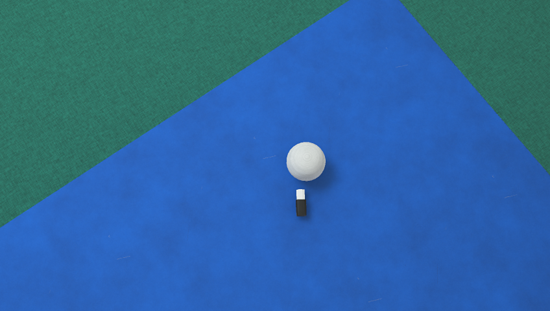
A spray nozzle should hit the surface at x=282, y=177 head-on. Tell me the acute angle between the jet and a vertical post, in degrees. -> 0
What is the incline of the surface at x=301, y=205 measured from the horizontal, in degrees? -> 0
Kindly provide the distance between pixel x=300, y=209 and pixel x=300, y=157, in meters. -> 0.08
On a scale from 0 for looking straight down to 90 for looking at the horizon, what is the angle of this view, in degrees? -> 15
